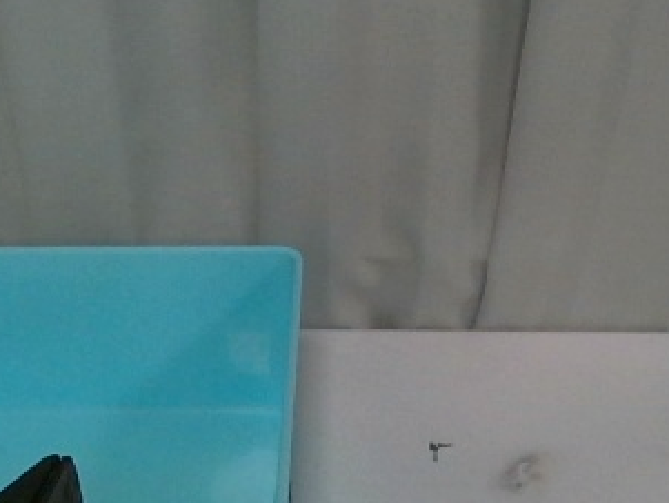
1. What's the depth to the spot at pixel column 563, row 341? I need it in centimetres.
57.3 cm
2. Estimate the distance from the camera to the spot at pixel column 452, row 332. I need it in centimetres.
58.0 cm
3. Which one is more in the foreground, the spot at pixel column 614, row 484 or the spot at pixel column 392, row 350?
The spot at pixel column 614, row 484
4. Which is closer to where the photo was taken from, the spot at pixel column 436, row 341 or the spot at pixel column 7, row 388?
The spot at pixel column 7, row 388
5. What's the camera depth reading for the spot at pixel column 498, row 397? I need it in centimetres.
52.1 cm
